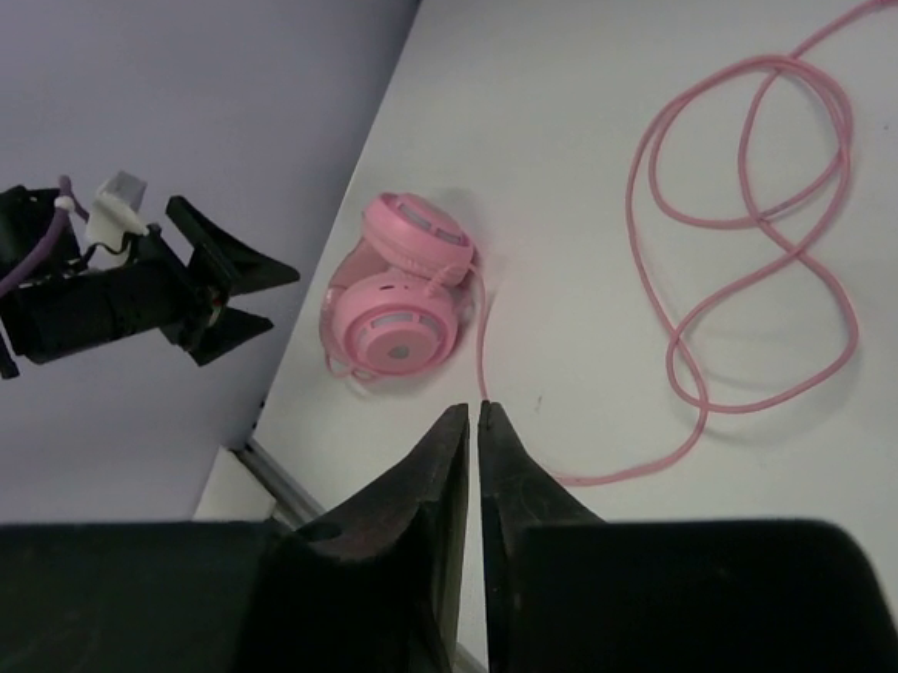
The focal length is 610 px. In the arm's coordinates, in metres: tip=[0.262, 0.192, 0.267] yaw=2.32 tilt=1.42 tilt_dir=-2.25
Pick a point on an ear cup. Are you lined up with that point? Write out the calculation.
Ear cup: pixel (395, 327)
Where the gripper would land if lowered straight down: (812, 537)
Error right in the image ≈ -0.244 m
Error up in the image ≈ 0.183 m
Image right, in the arm's axes = (cos(yaw), sin(yaw)) = (cos(2.32), sin(2.32)) = (-0.681, 0.732)
Image up, in the arm's axes = (-sin(yaw), cos(yaw)) = (-0.732, -0.681)
Move = error right × image right + error up × image up = -0.244 × (-0.681, 0.732) + 0.183 × (-0.732, -0.681) = (0.032, -0.303) m
Target = tip + move = (0.262, 0.192) + (0.032, -0.303) = (0.294, -0.111) m
Length of the move = √(0.032² + (-0.303)²) = 0.305 m
Lined up (within 0.02 m)? 0.305 ≥ 0.02, so no
